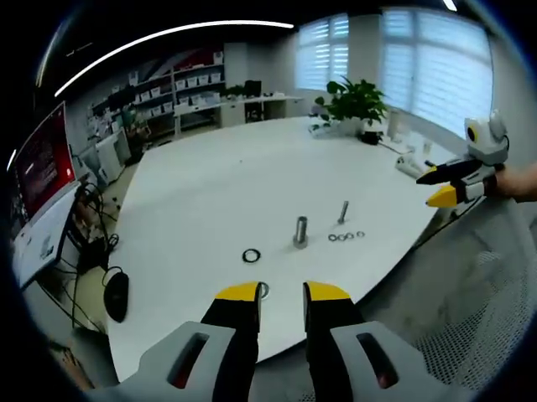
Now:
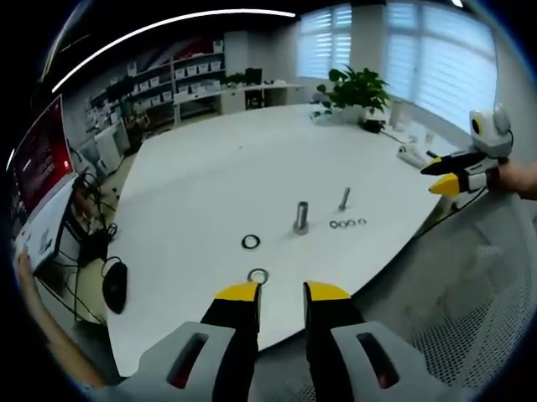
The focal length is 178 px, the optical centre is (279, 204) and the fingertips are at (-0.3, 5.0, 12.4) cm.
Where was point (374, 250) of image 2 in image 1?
[373, 262]
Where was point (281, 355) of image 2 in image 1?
[282, 366]
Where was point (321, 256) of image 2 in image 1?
[321, 269]
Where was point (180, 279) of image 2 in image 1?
[182, 290]
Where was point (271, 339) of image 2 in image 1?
[272, 349]
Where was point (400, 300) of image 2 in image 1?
[401, 311]
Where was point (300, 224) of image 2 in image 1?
[300, 237]
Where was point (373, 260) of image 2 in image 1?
[372, 272]
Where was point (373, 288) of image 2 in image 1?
[373, 299]
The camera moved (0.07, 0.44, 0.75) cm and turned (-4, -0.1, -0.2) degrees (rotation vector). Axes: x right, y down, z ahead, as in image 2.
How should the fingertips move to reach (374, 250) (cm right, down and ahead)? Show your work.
Match in image 1: (373, 262)
Lens distortion: too large to triangulate
Depth by eye ≈ 30.4 cm
Right of the camera ≈ 18.7 cm
Down from the camera ≈ 9.1 cm
From the fingertips = (right, down, depth) - fingertips = (18.7, 9.1, 30.4) - (-0.3, 5.0, 12.4) = (19.0, 4.1, 18.0) cm
Between the fingers? no
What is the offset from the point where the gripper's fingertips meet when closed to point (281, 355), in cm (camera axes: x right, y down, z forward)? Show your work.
Match in image 1: (282, 366)
Lens distortion: too large to triangulate
Depth by eye ≈ 18.0 cm
Right of the camera ≈ 0.3 cm
Down from the camera ≈ 21.0 cm
From the fingertips = (right, down, depth) - fingertips = (0.3, 21.0, 18.0) - (-0.3, 5.0, 12.4) = (0.6, 16.0, 5.6) cm
Between the fingers? no
